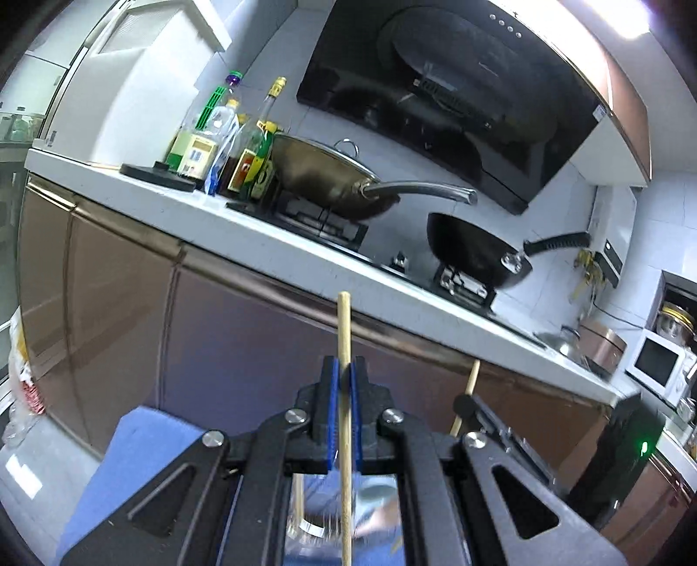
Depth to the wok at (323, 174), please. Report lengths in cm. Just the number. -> 47.0
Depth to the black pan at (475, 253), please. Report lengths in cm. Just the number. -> 53.2
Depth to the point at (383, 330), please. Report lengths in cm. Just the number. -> 32.6
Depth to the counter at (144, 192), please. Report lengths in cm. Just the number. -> 24.8
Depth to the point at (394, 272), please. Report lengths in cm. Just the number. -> 41.0
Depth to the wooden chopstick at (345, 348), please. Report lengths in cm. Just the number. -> 12.7
